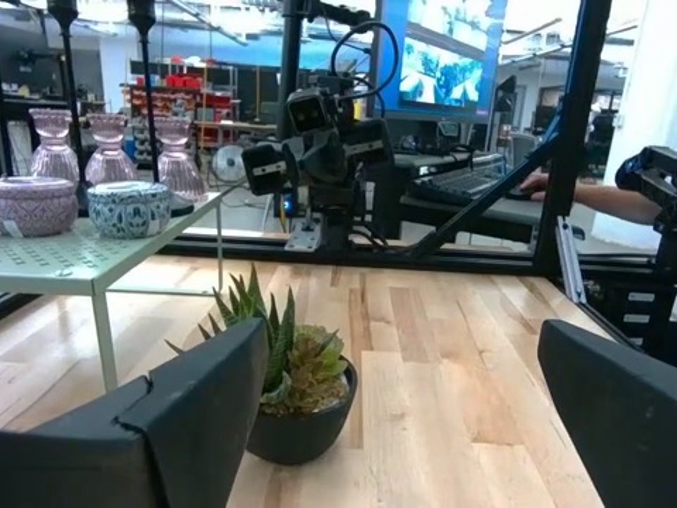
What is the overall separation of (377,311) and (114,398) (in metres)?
0.558

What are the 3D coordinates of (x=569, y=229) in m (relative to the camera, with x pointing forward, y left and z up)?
(0.730, -0.381, 0.041)

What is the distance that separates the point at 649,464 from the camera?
0.069 meters

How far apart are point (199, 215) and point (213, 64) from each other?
310.8cm

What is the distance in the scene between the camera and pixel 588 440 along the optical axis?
0.279ft

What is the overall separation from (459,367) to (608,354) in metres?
0.428

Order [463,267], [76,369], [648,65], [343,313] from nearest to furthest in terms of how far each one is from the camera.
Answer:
[76,369]
[343,313]
[463,267]
[648,65]

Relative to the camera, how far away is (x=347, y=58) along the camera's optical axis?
25.74 inches

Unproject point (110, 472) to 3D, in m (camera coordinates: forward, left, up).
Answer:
(0.053, 0.026, -0.025)

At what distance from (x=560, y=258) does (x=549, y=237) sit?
0.054 metres

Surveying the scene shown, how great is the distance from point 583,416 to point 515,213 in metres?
0.968

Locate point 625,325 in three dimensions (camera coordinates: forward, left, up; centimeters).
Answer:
(74.4, -48.9, -12.1)

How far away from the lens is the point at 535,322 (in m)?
0.608

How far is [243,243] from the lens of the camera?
2.685ft

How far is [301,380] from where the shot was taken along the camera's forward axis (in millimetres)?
312

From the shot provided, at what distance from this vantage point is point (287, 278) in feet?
2.344

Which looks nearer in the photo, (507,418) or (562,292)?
(507,418)

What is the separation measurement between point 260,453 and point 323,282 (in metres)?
0.382

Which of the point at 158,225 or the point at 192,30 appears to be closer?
the point at 158,225

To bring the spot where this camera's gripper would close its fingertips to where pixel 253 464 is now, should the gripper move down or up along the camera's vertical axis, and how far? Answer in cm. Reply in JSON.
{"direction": "down", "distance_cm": 13.8}

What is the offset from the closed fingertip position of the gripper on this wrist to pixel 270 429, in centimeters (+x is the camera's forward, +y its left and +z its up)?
(20.7, 6.3, -10.1)

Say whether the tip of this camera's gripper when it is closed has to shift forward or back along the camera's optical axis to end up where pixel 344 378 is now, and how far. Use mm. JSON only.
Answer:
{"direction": "forward", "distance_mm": 229}

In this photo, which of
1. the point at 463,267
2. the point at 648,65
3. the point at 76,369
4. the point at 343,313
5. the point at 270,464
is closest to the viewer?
the point at 270,464

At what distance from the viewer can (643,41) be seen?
260.4cm

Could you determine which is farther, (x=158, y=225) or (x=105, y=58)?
(x=105, y=58)

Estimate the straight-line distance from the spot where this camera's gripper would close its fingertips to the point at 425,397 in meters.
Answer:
0.351

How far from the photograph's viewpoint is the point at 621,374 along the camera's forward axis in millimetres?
75
